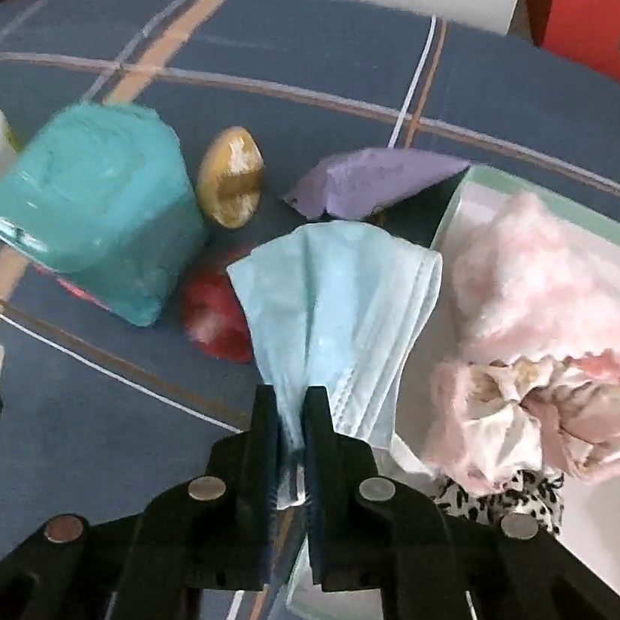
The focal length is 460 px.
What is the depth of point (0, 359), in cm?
17.5
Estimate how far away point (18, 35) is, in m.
0.391
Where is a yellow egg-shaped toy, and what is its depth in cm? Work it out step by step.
Location: (231, 188)
Endpoints: (220, 226), (242, 126)
Span in pixels = √((242 − 220)² + (226 − 126)²) = 102 px
Physical span ≈ 5.4 cm
Depth = focal length × physical span / span in pixels = 460 × 5.4 / 102 = 24.4 cm
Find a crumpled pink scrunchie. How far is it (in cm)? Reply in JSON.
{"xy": [538, 423], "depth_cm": 15.1}
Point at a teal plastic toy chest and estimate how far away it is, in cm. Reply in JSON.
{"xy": [103, 214], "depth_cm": 17.0}
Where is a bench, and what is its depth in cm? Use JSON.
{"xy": [538, 108], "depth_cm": 29.0}
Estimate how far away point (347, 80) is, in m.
0.309
